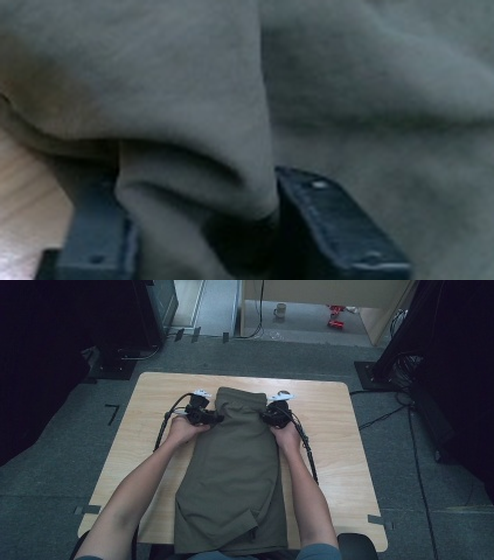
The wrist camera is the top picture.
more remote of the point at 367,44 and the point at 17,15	point at 367,44
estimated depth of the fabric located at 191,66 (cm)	8.6
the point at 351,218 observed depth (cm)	8.6
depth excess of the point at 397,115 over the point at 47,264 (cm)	3.0
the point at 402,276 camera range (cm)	7.5
